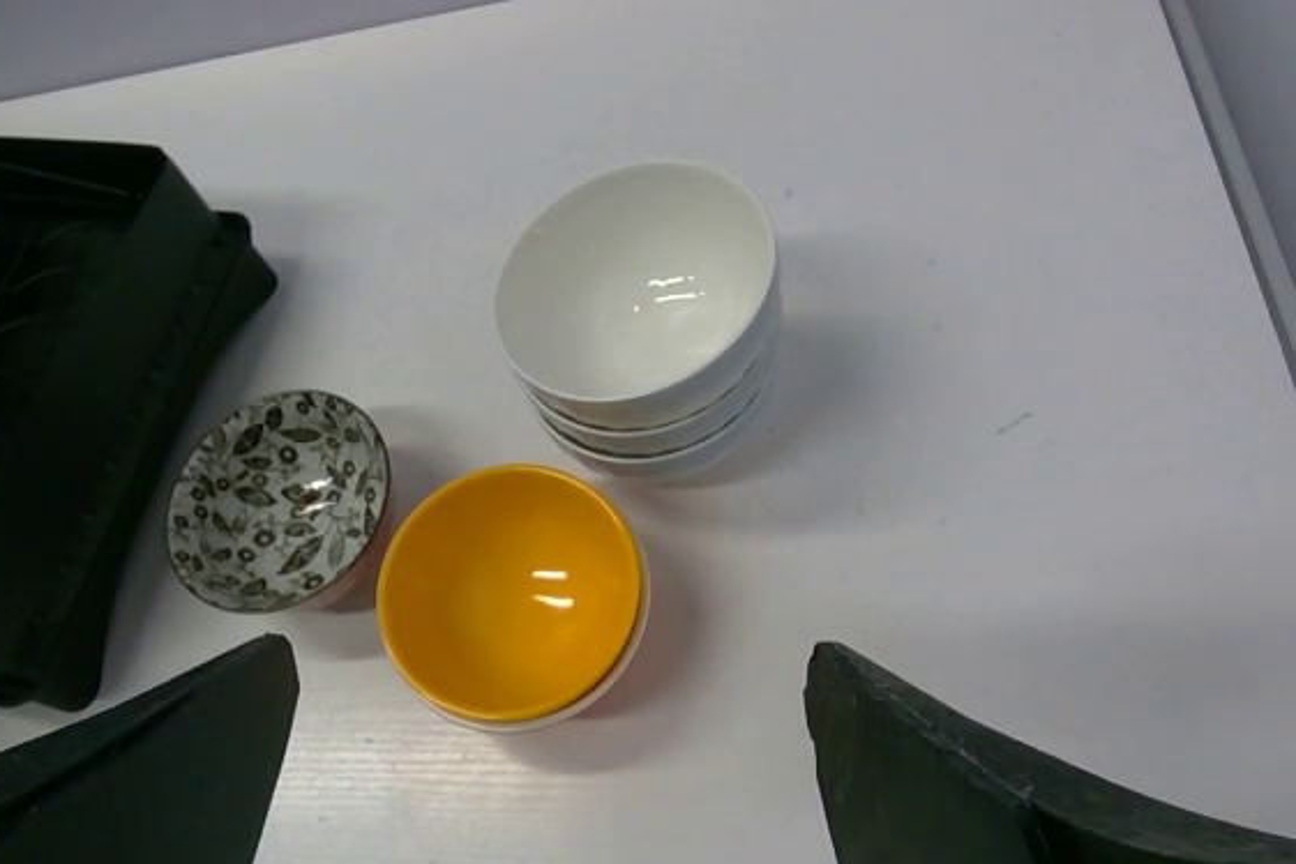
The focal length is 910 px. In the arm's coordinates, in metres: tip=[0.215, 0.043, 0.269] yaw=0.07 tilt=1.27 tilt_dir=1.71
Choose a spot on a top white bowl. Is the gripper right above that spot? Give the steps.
Top white bowl: pixel (633, 293)
Going straight down, the gripper lands at: (703, 817)
Error right in the image ≈ -0.014 m
Error up in the image ≈ 0.217 m
Image right, in the arm's axes = (cos(yaw), sin(yaw)) = (cos(0.07), sin(0.07)) = (0.998, 0.070)
Image up, in the arm's axes = (-sin(yaw), cos(yaw)) = (-0.070, 0.998)
Move = error right × image right + error up × image up = -0.014 × (0.998, 0.070) + 0.217 × (-0.070, 0.998) = (-0.029, 0.216) m
New position = tip + move = (0.215, 0.043) + (-0.029, 0.216) = (0.186, 0.259) m
Length of the move = √((-0.029)² + 0.216²) = 0.218 m
Lined up (within 0.02 m)? 0.218 ≥ 0.02, so no
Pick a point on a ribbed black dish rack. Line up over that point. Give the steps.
Ribbed black dish rack: pixel (12, 512)
Going straight down, the gripper lands at: (703, 817)
Error right in the image ≈ -0.300 m
Error up in the image ≈ 0.129 m
Image right, in the arm's axes = (cos(yaw), sin(yaw)) = (cos(0.07), sin(0.07)) = (0.998, 0.070)
Image up, in the arm's axes = (-sin(yaw), cos(yaw)) = (-0.070, 0.998)
Move = error right × image right + error up × image up = -0.300 × (0.998, 0.070) + 0.129 × (-0.070, 0.998) = (-0.308, 0.108) m
New position = tip + move = (0.215, 0.043) + (-0.308, 0.108) = (-0.093, 0.151) m
Length of the move = √((-0.308)² + 0.108²) = 0.326 m
Lined up already (within 0.02 m)? 0.326 ≥ 0.02, so no
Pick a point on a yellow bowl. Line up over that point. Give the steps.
Yellow bowl: pixel (515, 574)
Going straight down, the gripper lands at: (703, 817)
Error right in the image ≈ -0.078 m
Error up in the image ≈ 0.105 m
Image right, in the arm's axes = (cos(yaw), sin(yaw)) = (cos(0.07), sin(0.07)) = (0.998, 0.070)
Image up, in the arm's axes = (-sin(yaw), cos(yaw)) = (-0.070, 0.998)
Move = error right × image right + error up × image up = -0.078 × (0.998, 0.070) + 0.105 × (-0.070, 0.998) = (-0.085, 0.099) m
New position = tip + move = (0.215, 0.043) + (-0.085, 0.099) = (0.130, 0.142) m
Length of the move = √((-0.085)² + 0.099²) = 0.130 m
Lined up already (within 0.02 m)? 0.130 ≥ 0.02, so no
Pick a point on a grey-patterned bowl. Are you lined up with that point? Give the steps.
Grey-patterned bowl: pixel (277, 505)
Going straight down, the gripper lands at: (703, 817)
Error right in the image ≈ -0.214 m
Error up in the image ≈ 0.159 m
Image right, in the arm's axes = (cos(yaw), sin(yaw)) = (cos(0.07), sin(0.07)) = (0.998, 0.070)
Image up, in the arm's axes = (-sin(yaw), cos(yaw)) = (-0.070, 0.998)
Move = error right × image right + error up × image up = -0.214 × (0.998, 0.070) + 0.159 × (-0.070, 0.998) = (-0.225, 0.144) m
New position = tip + move = (0.215, 0.043) + (-0.225, 0.144) = (-0.010, 0.187) m
Length of the move = √((-0.225)² + 0.144²) = 0.267 m
Lined up (within 0.02 m)? 0.267 ≥ 0.02, so no
